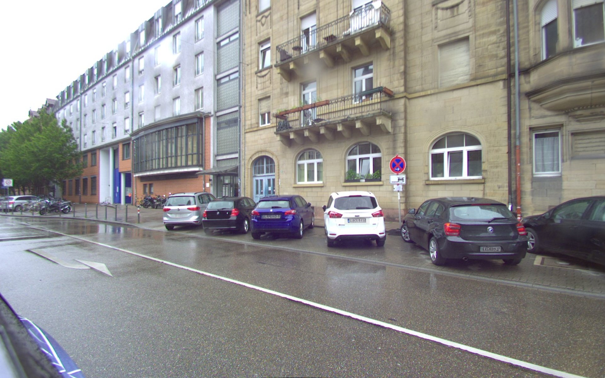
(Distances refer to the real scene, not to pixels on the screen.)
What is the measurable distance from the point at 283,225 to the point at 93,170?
1633 inches

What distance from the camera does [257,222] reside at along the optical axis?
10.4 m

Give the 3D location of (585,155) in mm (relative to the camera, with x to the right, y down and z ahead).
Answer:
(9246, -1001, 10096)

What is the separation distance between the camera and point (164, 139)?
2905 cm

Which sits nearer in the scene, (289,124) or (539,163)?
(539,163)

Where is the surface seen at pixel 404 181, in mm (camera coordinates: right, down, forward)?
(3644, -198, 10710)

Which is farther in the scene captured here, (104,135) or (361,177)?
(104,135)

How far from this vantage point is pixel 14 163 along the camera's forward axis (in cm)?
4071

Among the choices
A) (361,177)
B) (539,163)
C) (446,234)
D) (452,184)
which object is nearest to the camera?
(446,234)

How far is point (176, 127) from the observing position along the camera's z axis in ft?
84.0

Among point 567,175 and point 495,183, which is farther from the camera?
point 495,183

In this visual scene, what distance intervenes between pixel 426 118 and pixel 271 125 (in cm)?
935

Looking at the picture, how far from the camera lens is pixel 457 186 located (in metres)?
12.5

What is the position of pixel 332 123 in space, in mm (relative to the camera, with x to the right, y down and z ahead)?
(1642, -2945, 14680)

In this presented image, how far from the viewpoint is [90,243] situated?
10.5 m

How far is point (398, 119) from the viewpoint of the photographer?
13.7m

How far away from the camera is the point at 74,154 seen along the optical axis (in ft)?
131

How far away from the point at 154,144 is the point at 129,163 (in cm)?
812

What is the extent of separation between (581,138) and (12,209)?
36170 millimetres

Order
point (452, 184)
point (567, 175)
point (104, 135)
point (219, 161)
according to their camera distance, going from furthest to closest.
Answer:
1. point (104, 135)
2. point (219, 161)
3. point (452, 184)
4. point (567, 175)

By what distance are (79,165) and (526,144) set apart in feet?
151

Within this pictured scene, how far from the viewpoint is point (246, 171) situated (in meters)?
20.9

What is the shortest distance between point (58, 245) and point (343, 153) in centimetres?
1180
